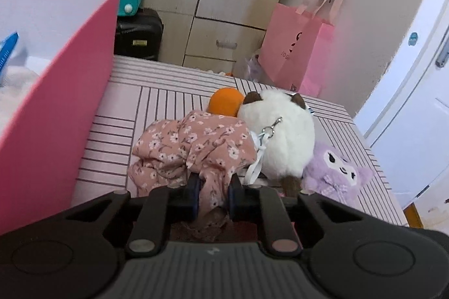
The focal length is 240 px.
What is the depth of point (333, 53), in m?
0.646
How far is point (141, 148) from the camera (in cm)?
15.4
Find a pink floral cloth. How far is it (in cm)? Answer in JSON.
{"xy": [211, 145], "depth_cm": 14.5}
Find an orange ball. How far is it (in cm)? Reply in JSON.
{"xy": [227, 100], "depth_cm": 24.6}
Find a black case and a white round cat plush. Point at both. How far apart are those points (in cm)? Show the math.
Black case: at (140, 32), depth ≈ 72.7 cm
White round cat plush: at (289, 151), depth ≈ 19.1 cm
Difference across the image ≈ 42.1 cm
Depth difference = 72.7 - 19.1 = 53.6 cm
Straight-line distance = √(difference across the image² + depth difference²) = √(42.1² + 53.6²) = 68.2 cm
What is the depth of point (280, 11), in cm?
79.1
